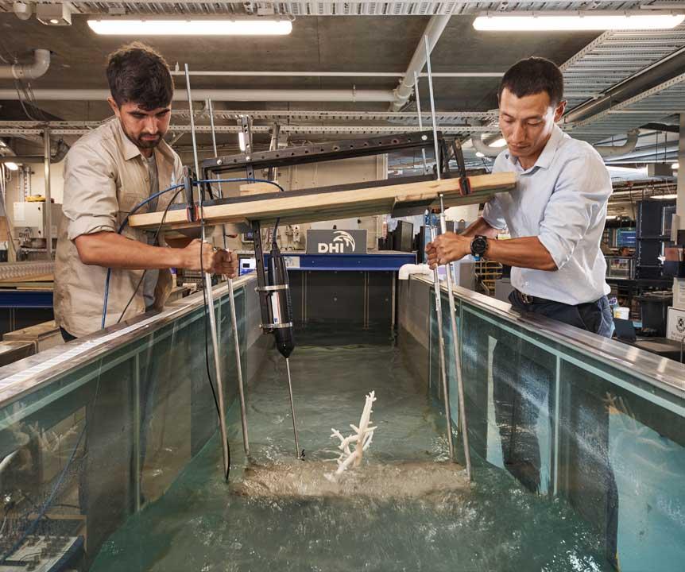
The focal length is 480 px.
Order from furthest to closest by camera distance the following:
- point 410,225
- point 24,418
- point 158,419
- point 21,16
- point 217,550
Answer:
point 410,225, point 21,16, point 158,419, point 217,550, point 24,418

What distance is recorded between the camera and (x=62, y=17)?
3.23 m

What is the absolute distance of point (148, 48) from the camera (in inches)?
59.2

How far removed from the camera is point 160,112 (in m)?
1.44

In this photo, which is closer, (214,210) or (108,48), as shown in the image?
(214,210)

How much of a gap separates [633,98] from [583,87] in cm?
52

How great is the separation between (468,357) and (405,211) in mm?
864

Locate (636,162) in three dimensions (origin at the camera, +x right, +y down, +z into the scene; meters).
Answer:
(6.33, -2.66, 10.45)

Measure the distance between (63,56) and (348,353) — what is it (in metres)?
4.53

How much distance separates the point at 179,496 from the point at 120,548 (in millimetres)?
348

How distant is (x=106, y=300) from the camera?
4.73 ft

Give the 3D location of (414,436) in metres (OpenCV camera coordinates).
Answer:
(0.37, 0.78, 2.52)

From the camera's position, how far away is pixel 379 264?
518 centimetres

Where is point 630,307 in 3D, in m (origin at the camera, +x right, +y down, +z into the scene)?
(4.57, 0.35, 7.70)

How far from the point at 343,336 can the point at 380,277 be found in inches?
44.8

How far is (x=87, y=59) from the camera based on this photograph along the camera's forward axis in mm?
5445

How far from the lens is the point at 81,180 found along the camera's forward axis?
4.40 ft

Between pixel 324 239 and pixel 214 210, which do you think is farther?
pixel 324 239

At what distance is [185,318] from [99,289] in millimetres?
380

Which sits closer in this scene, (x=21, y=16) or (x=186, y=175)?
(x=186, y=175)

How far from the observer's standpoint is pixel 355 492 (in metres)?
1.54

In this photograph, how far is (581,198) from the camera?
1361 millimetres

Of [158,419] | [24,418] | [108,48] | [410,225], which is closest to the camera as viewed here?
[24,418]
